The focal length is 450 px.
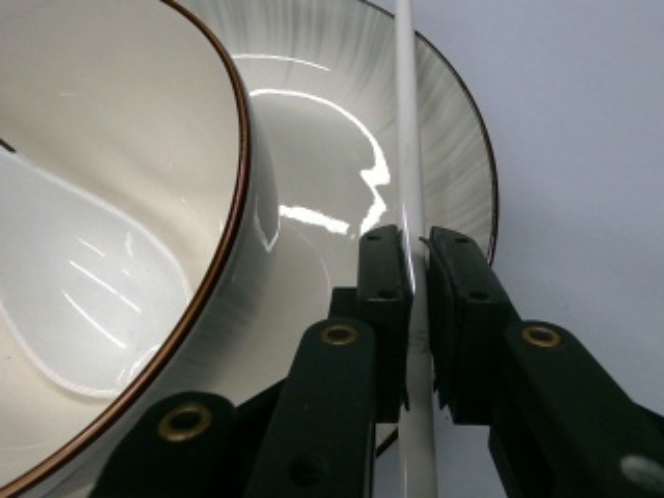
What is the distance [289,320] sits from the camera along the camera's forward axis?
5.54 inches

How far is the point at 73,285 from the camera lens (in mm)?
122

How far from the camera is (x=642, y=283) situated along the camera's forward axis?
0.434ft

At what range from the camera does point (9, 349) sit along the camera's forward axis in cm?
13.2

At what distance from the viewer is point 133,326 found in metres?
0.120

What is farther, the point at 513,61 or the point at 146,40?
the point at 513,61

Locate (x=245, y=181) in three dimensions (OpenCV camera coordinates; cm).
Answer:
(-1.4, -1.1, 7.9)

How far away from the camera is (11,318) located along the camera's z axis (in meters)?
0.120

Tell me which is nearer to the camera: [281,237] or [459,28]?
[281,237]

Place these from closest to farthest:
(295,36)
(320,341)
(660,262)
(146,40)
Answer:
1. (320,341)
2. (146,40)
3. (660,262)
4. (295,36)

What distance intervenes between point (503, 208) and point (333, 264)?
0.061 metres

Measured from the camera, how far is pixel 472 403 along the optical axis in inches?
3.03

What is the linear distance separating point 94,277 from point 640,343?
0.508 feet

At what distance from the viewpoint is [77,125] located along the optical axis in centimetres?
13.5

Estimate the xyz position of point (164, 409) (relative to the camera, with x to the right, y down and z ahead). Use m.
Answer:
(-0.022, 0.021, 0.062)

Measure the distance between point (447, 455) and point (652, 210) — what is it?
10.5cm

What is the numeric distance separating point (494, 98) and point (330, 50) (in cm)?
6.4

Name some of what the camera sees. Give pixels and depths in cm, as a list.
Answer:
- plate [455,115]: 13.1 cm
- white bench [600,156]: 15.1 cm
- white ceramic spoon [50,281]: 12.2 cm
- white chopstick [409,133]: 10.5 cm
- white bowl [198,191]: 14.0 cm
